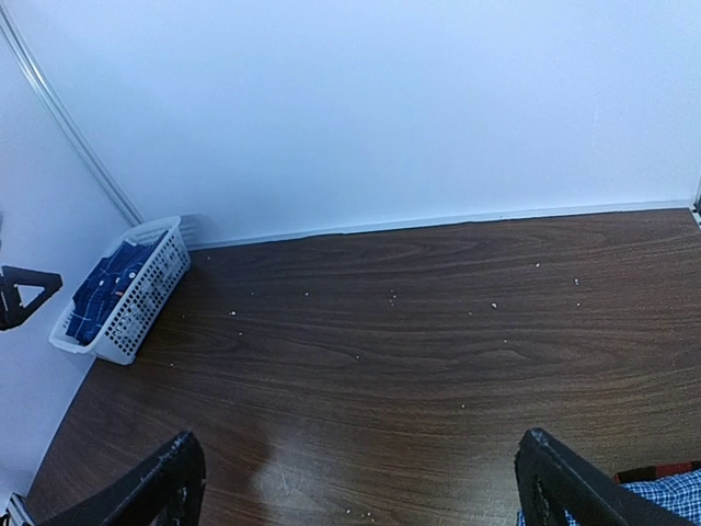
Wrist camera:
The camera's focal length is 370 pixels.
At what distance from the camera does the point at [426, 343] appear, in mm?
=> Close to 435 millimeters.
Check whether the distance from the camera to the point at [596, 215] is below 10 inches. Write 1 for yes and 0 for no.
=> 0
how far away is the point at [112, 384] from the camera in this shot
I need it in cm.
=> Depth: 57.9 centimeters.
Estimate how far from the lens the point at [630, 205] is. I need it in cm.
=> Close to 45.7 centimeters.
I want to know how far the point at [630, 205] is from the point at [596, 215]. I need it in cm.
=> Somewhere around 6.6 centimeters.
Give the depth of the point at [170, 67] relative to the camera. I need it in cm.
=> The depth is 51.4 centimeters.
